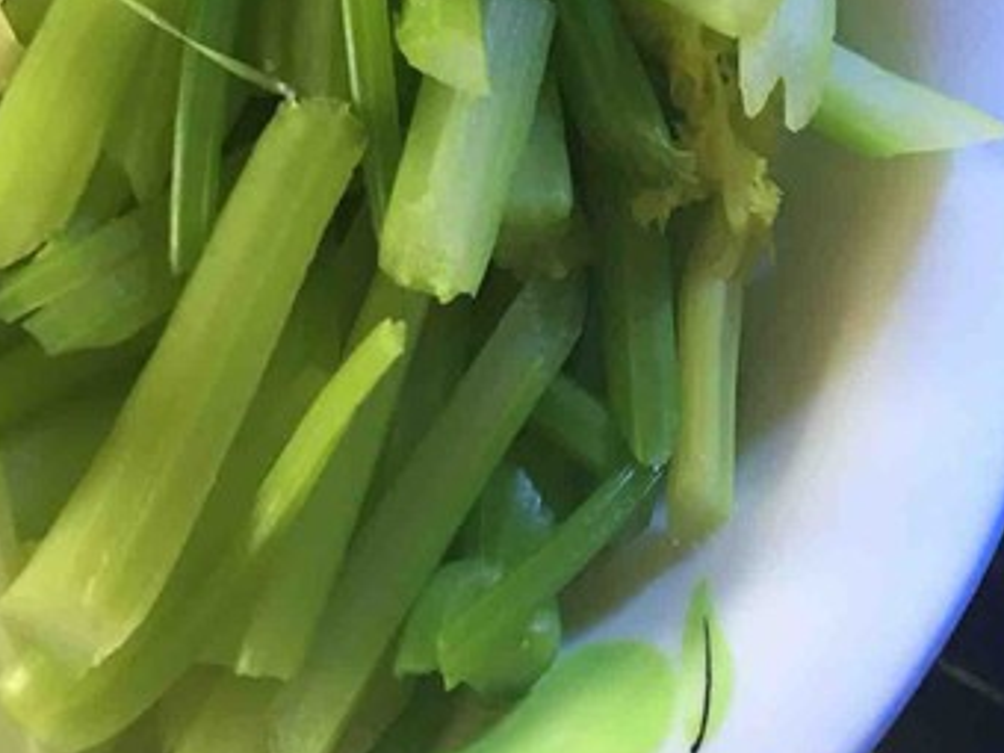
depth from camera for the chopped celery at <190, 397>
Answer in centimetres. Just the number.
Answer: 28.7
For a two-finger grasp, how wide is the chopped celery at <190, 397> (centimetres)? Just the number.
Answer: 1.0
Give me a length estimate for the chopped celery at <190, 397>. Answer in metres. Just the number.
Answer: 0.060
